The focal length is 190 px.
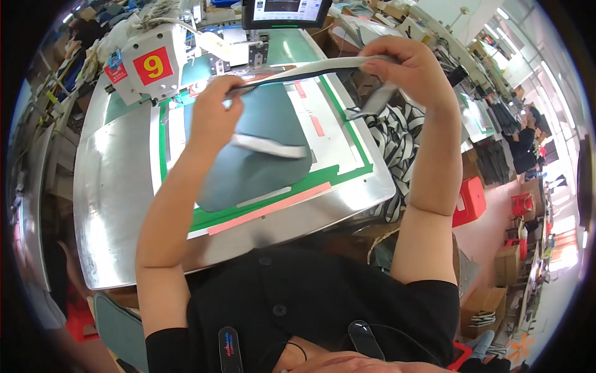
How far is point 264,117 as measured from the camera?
426 millimetres

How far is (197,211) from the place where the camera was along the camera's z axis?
1.160 feet

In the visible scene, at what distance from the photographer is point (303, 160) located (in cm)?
43.5

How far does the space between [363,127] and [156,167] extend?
54.6 cm

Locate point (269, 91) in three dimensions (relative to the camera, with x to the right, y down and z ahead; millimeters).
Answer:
(-80, -238, 454)

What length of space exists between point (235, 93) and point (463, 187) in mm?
1426

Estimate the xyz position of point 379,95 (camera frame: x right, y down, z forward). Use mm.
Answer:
(144, -159, 300)

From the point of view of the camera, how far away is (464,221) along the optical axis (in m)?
1.143

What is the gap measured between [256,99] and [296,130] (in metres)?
0.126

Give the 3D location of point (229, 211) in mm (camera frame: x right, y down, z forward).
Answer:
(-143, 56, 368)

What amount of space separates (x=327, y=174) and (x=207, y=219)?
0.285 meters

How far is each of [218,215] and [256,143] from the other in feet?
0.561

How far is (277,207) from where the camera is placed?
392 millimetres

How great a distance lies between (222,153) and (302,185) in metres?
0.186

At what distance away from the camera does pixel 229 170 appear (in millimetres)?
378

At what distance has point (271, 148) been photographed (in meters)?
0.410

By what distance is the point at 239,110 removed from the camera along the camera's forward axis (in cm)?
23.6

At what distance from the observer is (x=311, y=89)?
0.502 metres
